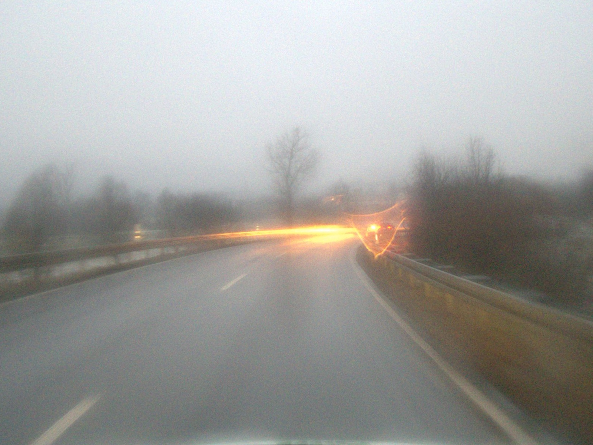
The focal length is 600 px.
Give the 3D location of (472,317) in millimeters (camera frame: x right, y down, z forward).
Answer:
(2924, 1504, 9967)

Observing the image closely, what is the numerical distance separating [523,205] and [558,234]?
111 inches

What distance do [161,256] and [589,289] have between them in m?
16.2

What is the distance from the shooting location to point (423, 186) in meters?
31.3

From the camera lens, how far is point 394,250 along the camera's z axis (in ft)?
54.6

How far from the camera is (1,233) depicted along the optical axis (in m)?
32.4

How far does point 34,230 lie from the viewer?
3404cm

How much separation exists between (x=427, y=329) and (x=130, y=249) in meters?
13.7

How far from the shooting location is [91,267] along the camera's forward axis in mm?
17996

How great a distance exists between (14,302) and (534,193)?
18.4 meters

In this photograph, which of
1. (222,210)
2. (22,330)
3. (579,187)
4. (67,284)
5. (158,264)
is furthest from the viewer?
(222,210)

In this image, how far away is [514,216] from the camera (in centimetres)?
2338

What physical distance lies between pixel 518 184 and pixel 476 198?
8.58 ft

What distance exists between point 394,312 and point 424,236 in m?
21.3

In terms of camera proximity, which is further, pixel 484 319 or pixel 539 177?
pixel 539 177

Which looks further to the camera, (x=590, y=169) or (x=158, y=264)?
(x=590, y=169)

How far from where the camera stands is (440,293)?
43.3 ft

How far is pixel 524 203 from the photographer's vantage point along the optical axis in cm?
2287

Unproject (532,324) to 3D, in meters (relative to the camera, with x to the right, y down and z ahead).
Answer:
(2.34, 0.96, 5.95)

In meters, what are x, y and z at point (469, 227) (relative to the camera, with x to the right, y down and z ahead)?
(6.74, 0.19, 23.45)

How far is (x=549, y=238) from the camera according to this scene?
21.2m

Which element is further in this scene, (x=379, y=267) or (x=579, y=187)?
(x=579, y=187)

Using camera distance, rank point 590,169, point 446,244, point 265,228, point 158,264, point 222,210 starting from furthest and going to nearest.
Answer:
point 222,210 → point 265,228 → point 446,244 → point 590,169 → point 158,264
